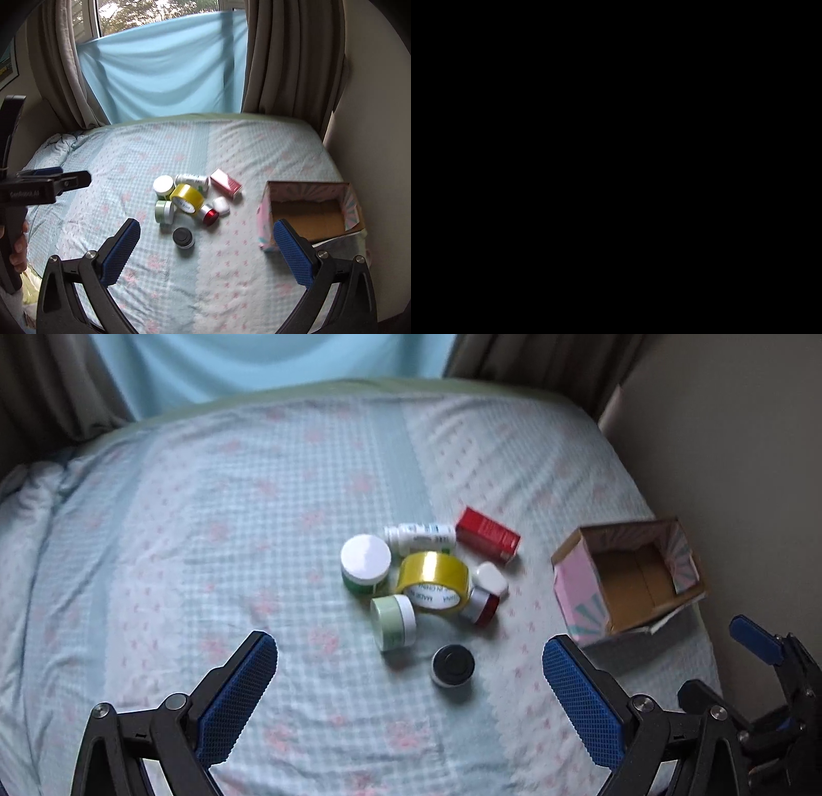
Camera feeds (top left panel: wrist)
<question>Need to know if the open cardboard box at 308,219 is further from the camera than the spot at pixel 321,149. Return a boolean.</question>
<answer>false</answer>
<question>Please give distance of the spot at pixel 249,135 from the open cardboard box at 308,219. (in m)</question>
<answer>0.435m</answer>
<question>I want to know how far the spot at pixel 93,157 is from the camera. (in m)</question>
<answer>0.697m</answer>
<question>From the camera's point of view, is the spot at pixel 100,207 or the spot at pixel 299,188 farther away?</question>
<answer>the spot at pixel 100,207</answer>
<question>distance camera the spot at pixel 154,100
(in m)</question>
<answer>0.994m</answer>
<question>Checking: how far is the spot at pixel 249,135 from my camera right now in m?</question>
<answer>0.683m</answer>
